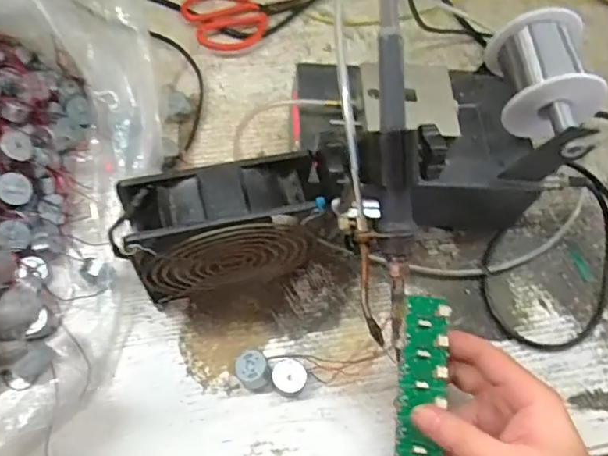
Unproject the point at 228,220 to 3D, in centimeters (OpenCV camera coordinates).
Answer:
(-4.3, -0.4, 28.4)

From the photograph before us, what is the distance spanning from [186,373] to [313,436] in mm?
99

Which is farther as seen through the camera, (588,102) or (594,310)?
(594,310)

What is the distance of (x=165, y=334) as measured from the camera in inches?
14.49

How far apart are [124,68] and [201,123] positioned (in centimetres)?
8.3

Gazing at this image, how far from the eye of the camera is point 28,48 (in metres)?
0.41

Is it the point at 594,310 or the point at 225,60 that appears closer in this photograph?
the point at 594,310

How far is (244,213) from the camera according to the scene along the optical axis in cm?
28.8

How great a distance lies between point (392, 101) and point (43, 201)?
276 millimetres

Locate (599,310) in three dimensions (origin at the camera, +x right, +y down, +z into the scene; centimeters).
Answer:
(23.1, 6.5, 41.3)

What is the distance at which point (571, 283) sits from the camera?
427 mm

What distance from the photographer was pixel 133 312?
37.4cm

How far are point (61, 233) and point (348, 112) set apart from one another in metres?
0.24

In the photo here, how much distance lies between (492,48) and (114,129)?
29.7 cm

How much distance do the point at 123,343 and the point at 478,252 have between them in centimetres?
29.1

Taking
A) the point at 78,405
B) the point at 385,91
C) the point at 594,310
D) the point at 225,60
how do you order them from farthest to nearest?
the point at 225,60 > the point at 594,310 > the point at 78,405 > the point at 385,91

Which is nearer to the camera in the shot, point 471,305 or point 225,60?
point 471,305

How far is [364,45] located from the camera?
517 millimetres

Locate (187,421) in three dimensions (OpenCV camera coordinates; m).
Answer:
(-0.080, 0.133, 0.345)

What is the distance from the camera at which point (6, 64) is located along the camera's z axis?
406mm

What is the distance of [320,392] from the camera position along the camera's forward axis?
1.192 ft

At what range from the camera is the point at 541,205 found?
17.94 inches

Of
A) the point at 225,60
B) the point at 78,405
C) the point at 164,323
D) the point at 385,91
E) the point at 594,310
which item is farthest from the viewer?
the point at 225,60
